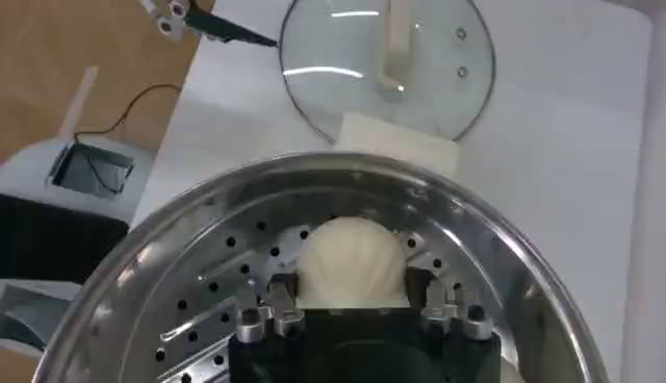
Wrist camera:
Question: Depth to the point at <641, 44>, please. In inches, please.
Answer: 18.4

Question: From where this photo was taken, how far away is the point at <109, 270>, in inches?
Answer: 7.0

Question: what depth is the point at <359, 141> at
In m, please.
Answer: 0.214

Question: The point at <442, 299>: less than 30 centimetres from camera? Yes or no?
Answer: yes

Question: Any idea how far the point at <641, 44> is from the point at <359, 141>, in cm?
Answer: 51.2

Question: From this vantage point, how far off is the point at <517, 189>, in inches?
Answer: 16.5

